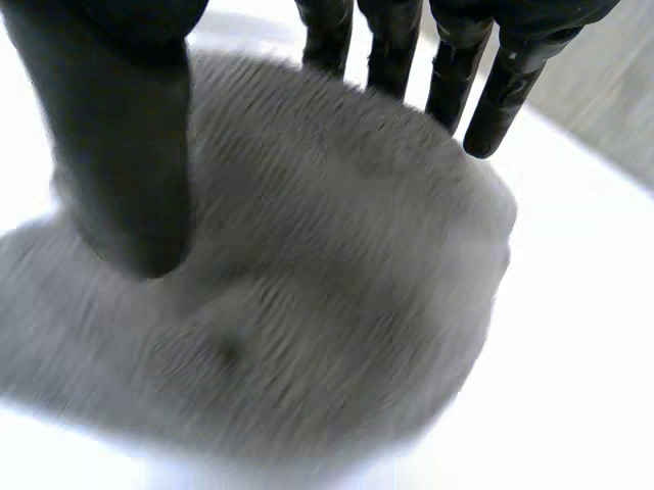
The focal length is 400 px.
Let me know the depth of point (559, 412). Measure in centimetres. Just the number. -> 33.4
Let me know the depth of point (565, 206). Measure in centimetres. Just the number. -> 49.9
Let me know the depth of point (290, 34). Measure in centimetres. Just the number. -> 59.4
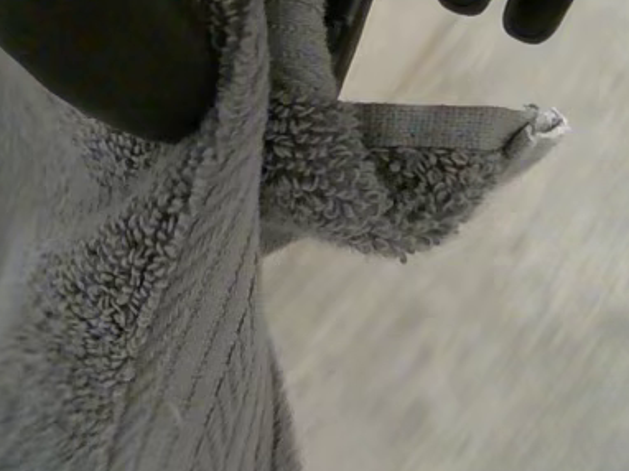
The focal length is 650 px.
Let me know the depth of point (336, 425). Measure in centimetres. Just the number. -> 58.5
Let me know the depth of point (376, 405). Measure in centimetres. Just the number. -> 58.3
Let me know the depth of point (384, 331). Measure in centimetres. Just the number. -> 60.1
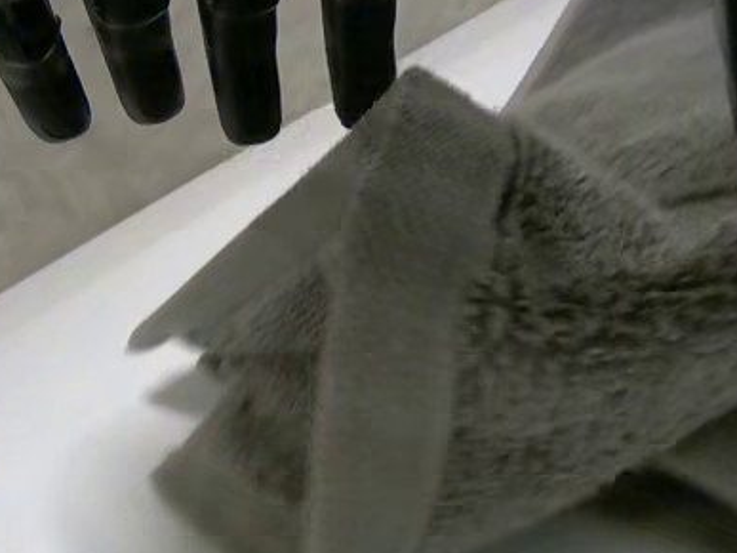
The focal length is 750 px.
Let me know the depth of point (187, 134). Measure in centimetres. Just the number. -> 69.1
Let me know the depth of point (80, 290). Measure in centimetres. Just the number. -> 53.3
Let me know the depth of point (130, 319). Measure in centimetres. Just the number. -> 45.6
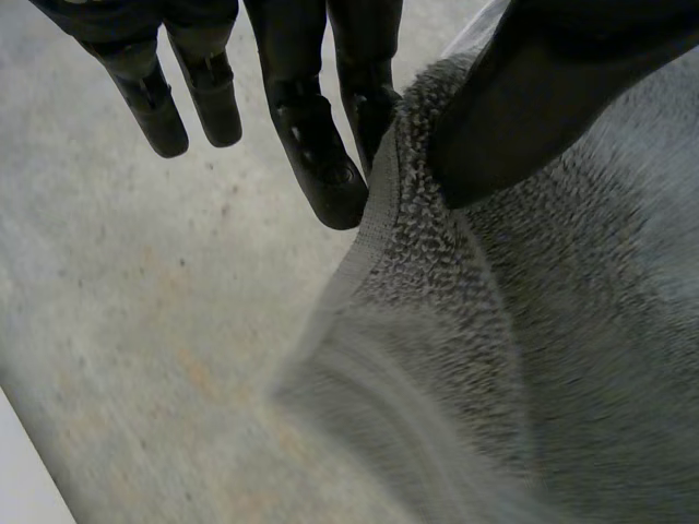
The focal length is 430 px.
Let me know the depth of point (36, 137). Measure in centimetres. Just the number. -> 72.4
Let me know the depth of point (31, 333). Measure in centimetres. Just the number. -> 63.2
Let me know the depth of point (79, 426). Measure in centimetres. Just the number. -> 58.8
